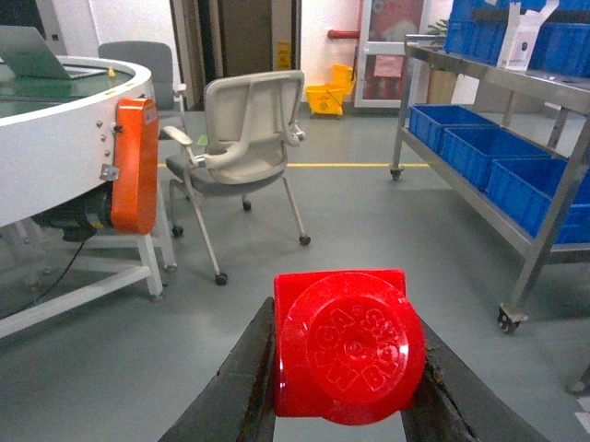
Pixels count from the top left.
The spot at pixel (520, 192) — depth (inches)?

54.7

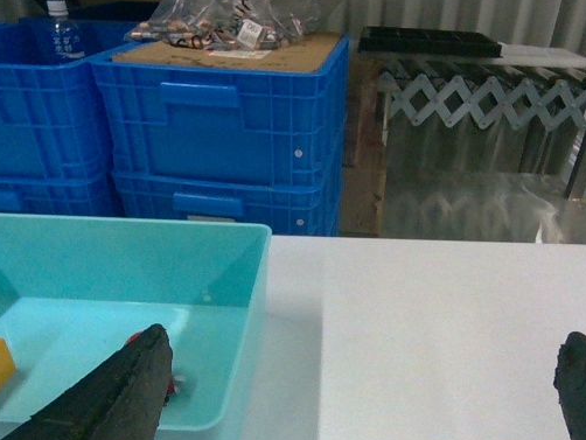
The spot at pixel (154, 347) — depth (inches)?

3.5

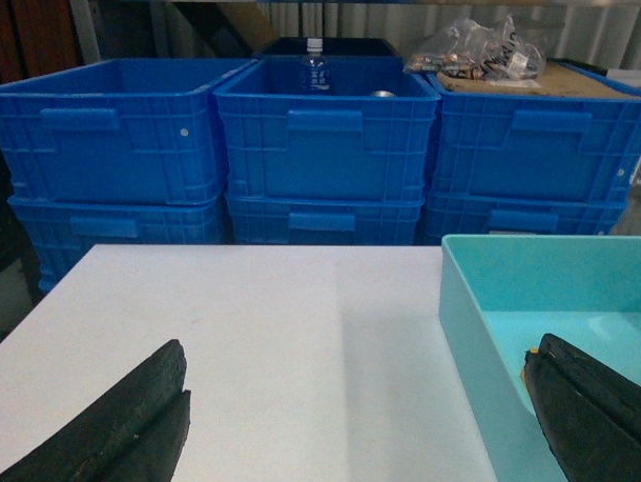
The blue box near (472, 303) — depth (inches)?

14.0

